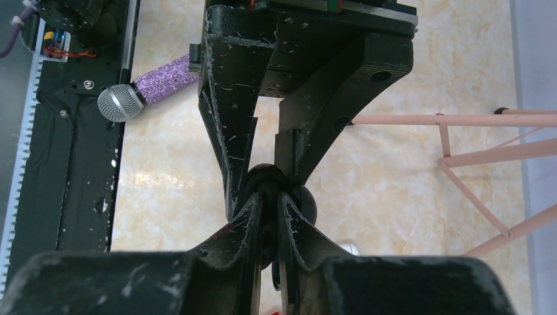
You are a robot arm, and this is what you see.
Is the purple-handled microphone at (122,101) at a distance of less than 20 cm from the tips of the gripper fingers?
no

